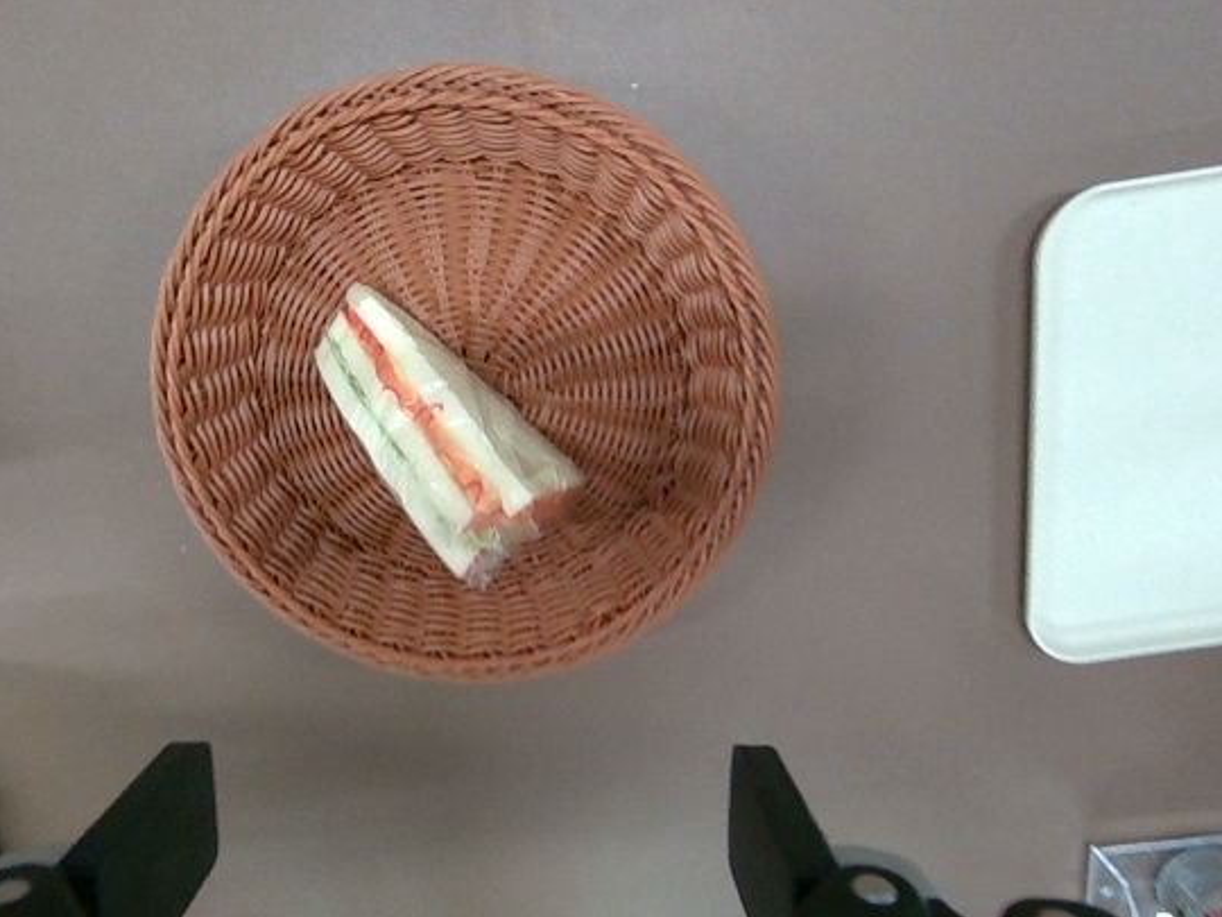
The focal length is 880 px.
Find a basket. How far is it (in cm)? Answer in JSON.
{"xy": [247, 354], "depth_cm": 44.3}
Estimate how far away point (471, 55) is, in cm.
41.3
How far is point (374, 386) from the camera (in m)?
0.397
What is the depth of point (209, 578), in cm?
50.0
